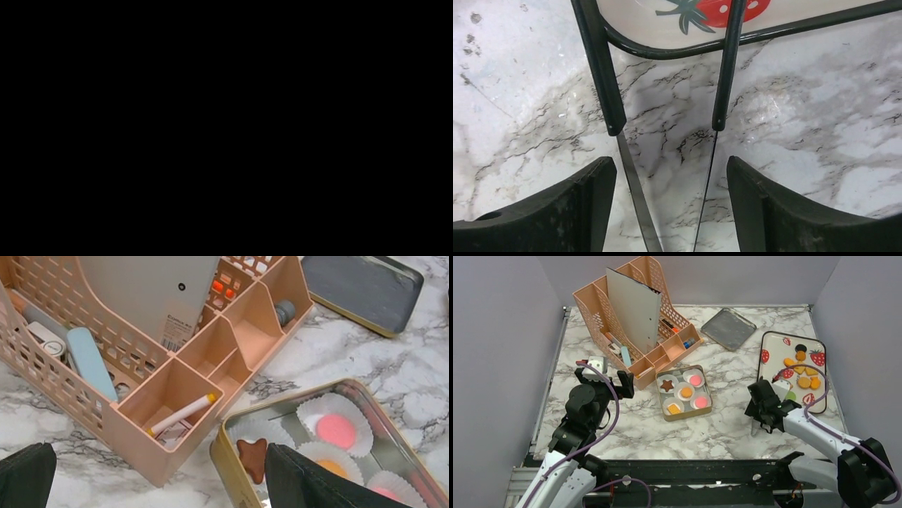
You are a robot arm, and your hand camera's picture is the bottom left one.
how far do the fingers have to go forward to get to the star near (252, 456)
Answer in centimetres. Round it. 13 cm
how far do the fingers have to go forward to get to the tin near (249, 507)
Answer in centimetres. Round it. 7 cm
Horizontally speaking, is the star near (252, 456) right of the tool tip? Yes
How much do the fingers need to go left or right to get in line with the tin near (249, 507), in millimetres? 76 mm right
